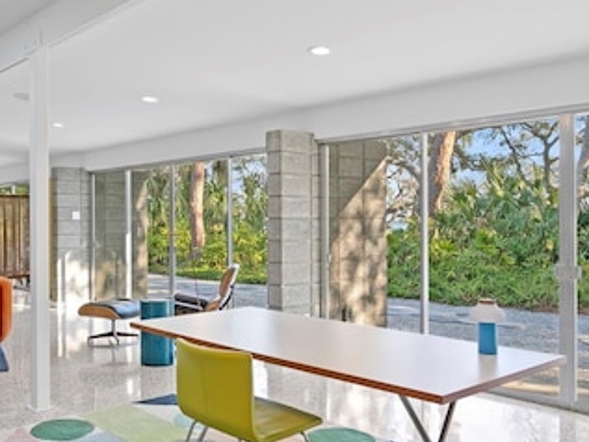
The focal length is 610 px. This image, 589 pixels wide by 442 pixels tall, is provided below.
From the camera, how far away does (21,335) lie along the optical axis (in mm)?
6301

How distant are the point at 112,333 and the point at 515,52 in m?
4.41

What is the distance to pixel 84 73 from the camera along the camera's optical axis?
4.91 m

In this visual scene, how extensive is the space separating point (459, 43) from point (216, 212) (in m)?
4.24

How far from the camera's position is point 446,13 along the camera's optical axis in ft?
12.1

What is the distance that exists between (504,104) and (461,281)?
5.16 ft

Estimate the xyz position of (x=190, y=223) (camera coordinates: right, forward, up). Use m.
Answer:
(-1.42, 8.22, -0.04)

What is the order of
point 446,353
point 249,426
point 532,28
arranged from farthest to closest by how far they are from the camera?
point 532,28
point 446,353
point 249,426

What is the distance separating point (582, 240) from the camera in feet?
15.9

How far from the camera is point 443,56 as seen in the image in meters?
4.58

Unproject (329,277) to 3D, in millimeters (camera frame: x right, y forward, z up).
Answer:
(333, 6573, -587)

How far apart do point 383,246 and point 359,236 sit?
0.33m

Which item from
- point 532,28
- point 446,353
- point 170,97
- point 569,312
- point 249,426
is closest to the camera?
point 249,426

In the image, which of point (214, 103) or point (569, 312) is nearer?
point (569, 312)

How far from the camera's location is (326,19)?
3758 mm

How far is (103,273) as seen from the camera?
9450 millimetres

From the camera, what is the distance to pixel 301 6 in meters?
3.54

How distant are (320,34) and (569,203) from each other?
2226 millimetres

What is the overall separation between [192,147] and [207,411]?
223 inches

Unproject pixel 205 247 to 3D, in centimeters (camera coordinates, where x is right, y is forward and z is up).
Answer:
(-120, 806, -36)

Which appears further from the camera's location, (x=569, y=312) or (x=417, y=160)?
(x=417, y=160)

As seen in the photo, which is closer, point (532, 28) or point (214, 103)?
point (532, 28)

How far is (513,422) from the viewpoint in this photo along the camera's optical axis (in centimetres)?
431
